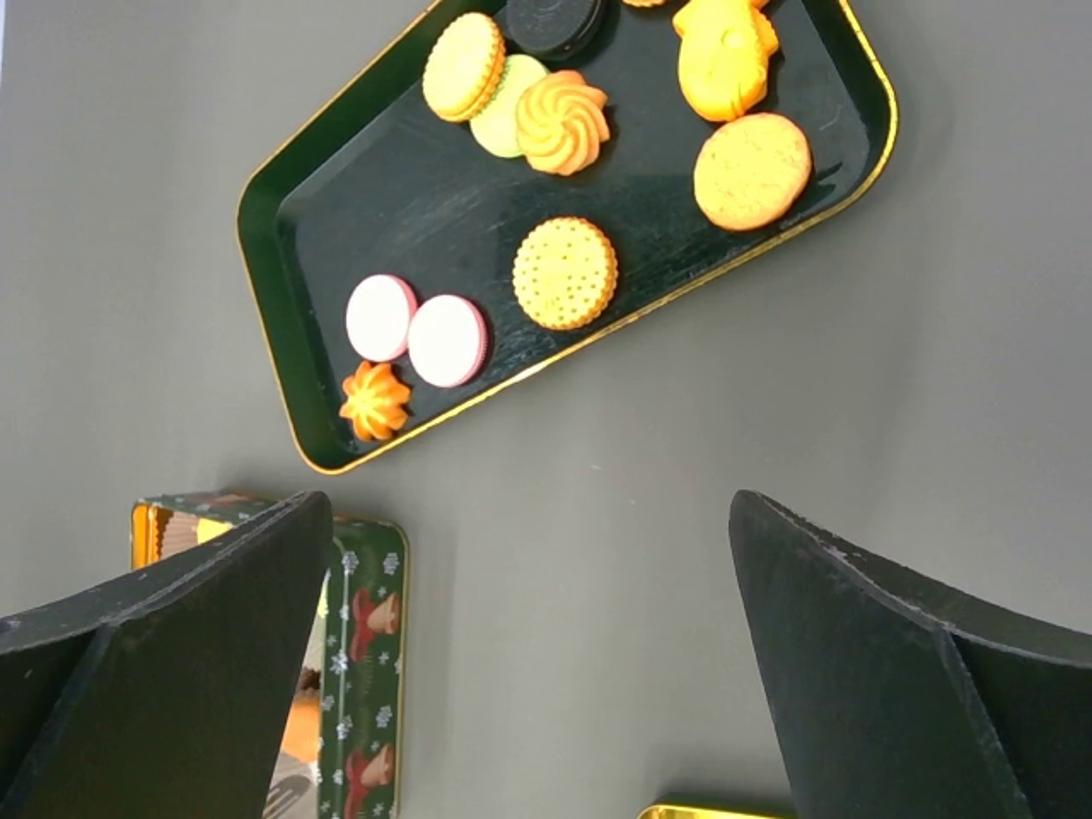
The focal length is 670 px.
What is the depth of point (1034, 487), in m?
0.216
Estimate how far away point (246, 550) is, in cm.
10.6
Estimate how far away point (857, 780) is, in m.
0.090
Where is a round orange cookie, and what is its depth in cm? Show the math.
Pixel: (753, 169)
Edge pixels: (714, 133), (788, 207)
Apparent span = √((788 − 714)² + (207 − 133)²) = 105 px
True span ≈ 4.1 cm
Depth = focal length × true span / apparent span = 670 × 4.1 / 105 = 26.2 cm
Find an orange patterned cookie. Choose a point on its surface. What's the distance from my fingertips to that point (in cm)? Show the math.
Where the fingertips would meet: pixel (528, 506), depth ≈ 14.9 cm
Orange patterned cookie: pixel (563, 128), depth ≈ 27.9 cm
Ahead = object depth − fingertip depth = 27.9 − 14.9 = 13.0 cm
Right of the fingertips ≈ 1.1 cm
Down from the fingertips ≈ -14.0 cm
Total distance = √(ahead² + right² + down²) = √(13.0² + 1.1² + (-14.0)²) = 19.1 cm
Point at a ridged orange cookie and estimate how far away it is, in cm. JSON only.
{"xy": [464, 69], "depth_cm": 30.7}
